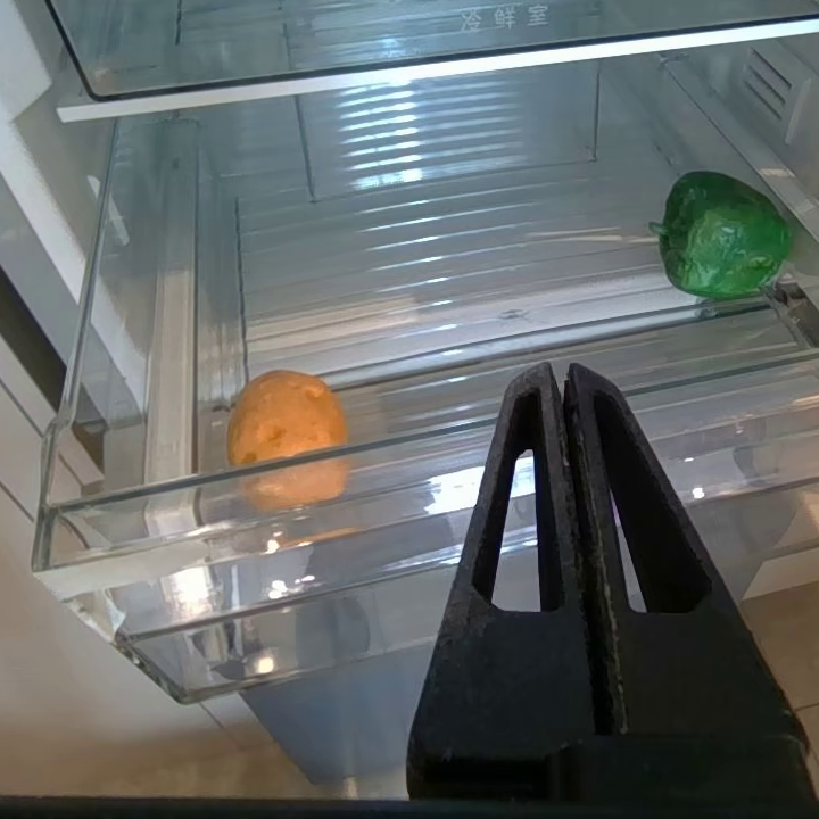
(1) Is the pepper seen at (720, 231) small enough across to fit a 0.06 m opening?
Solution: No.
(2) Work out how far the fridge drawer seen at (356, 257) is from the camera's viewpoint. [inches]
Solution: I'd say 21 in.
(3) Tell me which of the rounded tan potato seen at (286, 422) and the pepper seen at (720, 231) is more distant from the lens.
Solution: The pepper, I'd say.
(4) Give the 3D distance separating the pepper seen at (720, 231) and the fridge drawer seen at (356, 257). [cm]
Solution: Around 26 cm.
